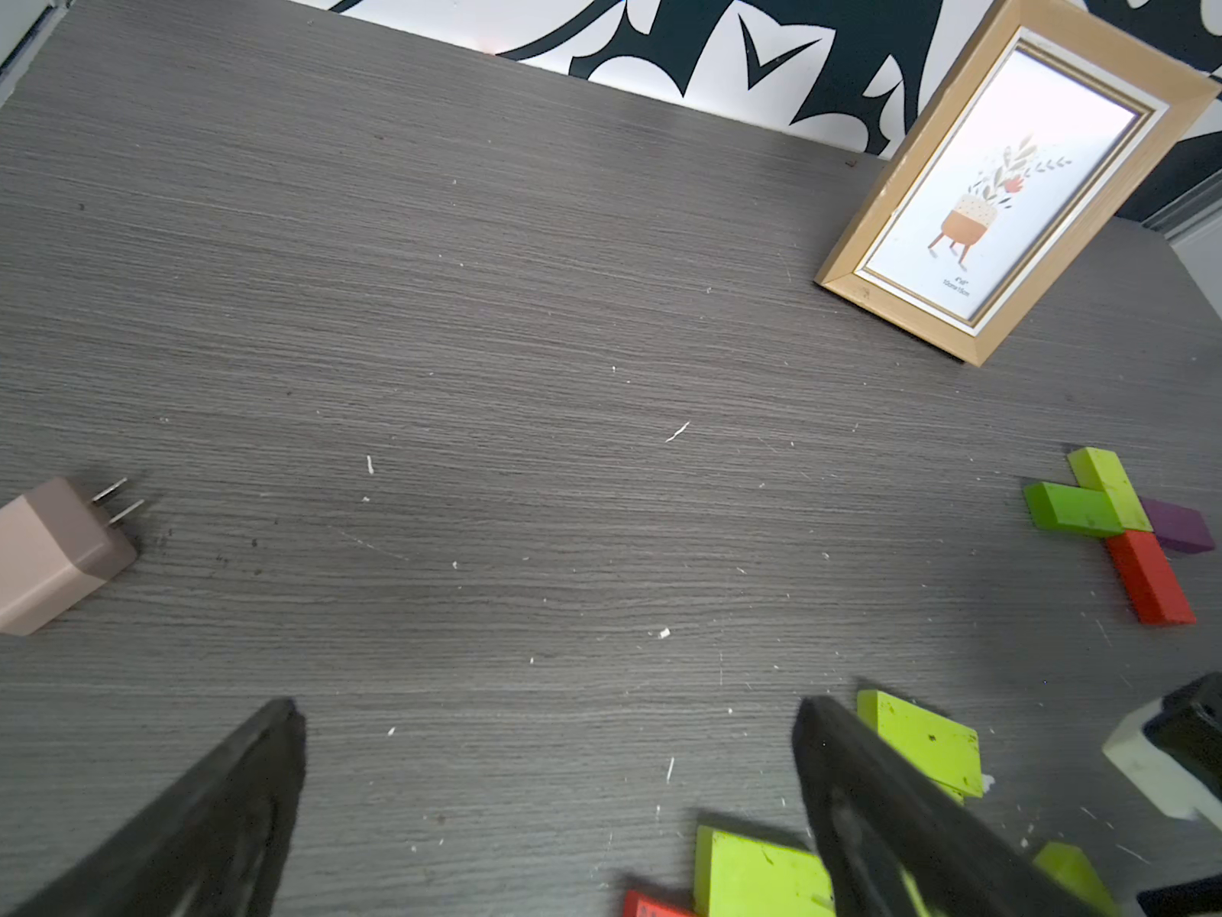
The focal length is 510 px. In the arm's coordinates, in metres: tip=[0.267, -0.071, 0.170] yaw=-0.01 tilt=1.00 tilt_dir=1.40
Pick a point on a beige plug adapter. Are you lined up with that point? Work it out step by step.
Beige plug adapter: at (46, 549)
Where the gripper would land if lowered vertically: (460, 741)
Gap right in the picture ≈ -0.169 m
Gap up in the picture ≈ 0.061 m
Picture right, in the arm's axes = (cos(yaw), sin(yaw)) = (cos(-0.01), sin(-0.01)) = (1.000, -0.010)
Picture up, in the arm's axes = (-sin(yaw), cos(yaw)) = (0.010, 1.000)
Move = gap right · picture right + gap up · picture up = -0.169 · (1.000, -0.010) + 0.061 · (0.010, 1.000) = (-0.168, 0.063) m
New position = tip + move = (0.267, -0.071) + (-0.168, 0.063) = (0.099, -0.008) m
Length of the move = √((-0.168)² + 0.063²) = 0.179 m
Lined up (within 0.02 m)? 0.179 ≥ 0.02, so no
